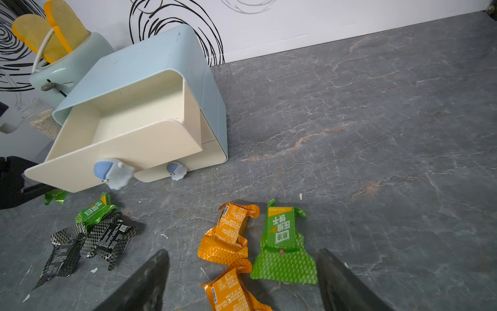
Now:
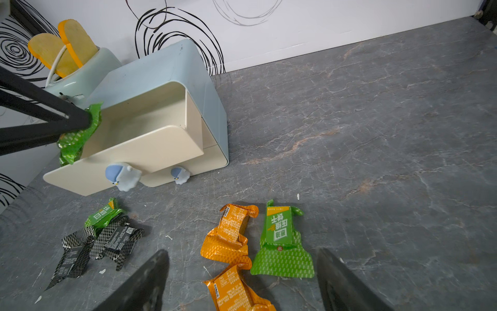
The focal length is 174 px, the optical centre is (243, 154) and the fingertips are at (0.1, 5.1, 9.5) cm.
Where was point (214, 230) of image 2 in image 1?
[212, 229]
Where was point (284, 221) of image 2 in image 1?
[287, 223]
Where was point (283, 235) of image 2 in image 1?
[285, 238]
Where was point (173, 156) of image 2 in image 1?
[169, 152]
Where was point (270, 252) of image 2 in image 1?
[271, 255]
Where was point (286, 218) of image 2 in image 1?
[289, 220]
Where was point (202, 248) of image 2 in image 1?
[199, 249]
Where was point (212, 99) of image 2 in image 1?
[211, 90]
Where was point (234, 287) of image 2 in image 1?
[233, 291]
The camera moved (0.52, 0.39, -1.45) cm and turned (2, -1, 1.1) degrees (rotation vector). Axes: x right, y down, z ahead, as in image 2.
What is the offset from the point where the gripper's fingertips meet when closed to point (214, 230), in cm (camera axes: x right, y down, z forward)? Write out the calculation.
Match in image 1: (212, 229)
Lens distortion: small
With the camera's turn undone = (212, 229) rotated by (-2, 1, -1.1) degrees = (216, 237)
Shift in y = 237 − 230 = 7 px, too small to triangulate
Estimated depth ≈ 24.7 cm
Right of the camera ≈ -4.1 cm
Down from the camera ≈ 10.0 cm
Offset = (right, down, depth) − fingertips = (-4.1, 10.0, 24.7) − (0.1, 5.1, 9.5) = (-4.2, 4.9, 15.2) cm
Between the fingers? no
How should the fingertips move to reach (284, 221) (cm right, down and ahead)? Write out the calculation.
Match in image 1: (287, 223)
Lens distortion: small
With the camera's turn undone = (287, 223) rotated by (-2, 1, -1.1) degrees = (292, 230)
Shift in y = 230 − 221 = 9 px, too small to triangulate
Estimated depth ≈ 21.4 cm
Right of the camera ≈ 5.1 cm
Down from the camera ≈ 7.7 cm
Offset = (right, down, depth) − fingertips = (5.1, 7.7, 21.4) − (0.1, 5.1, 9.5) = (5.0, 2.6, 11.9) cm
Between the fingers? no
